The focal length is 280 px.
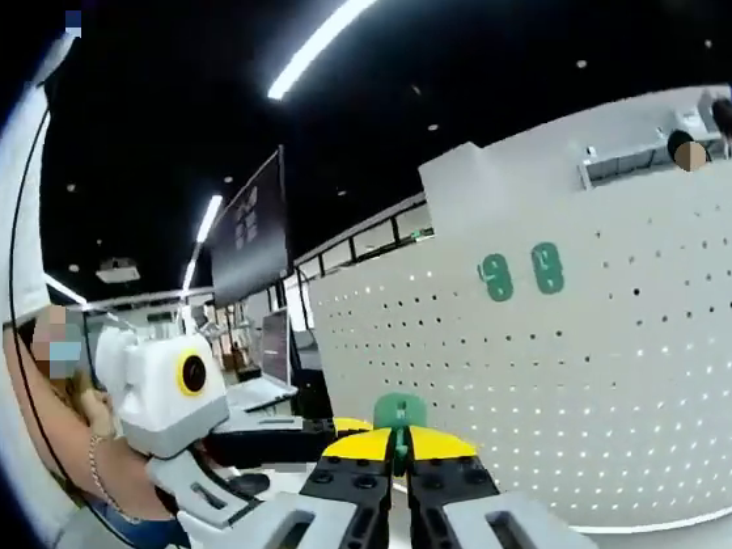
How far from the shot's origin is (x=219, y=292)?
97.7cm

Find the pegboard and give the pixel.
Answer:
[642,370]

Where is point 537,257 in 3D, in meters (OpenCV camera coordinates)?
(0.149, -0.018, 0.210)

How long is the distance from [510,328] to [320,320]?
1.071 ft

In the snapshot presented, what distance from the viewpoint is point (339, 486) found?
0.057 meters

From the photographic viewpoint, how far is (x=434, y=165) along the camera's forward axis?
2.914 m

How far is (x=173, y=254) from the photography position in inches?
155.05

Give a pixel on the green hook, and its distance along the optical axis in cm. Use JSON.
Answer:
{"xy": [398, 410], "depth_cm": 11.9}

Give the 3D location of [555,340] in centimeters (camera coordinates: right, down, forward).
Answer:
(16.6, 5.5, 19.7)

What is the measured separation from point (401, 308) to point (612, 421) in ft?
0.887

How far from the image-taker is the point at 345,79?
1.888m

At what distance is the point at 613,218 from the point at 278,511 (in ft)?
0.878

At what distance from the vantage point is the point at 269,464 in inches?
5.91

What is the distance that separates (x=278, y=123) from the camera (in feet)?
7.337

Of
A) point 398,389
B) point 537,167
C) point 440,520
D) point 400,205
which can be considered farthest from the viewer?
point 400,205

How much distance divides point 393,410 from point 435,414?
0.220 metres

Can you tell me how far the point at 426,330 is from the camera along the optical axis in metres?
0.307

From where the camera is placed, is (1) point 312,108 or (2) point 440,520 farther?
(1) point 312,108

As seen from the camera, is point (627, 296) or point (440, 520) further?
point (627, 296)
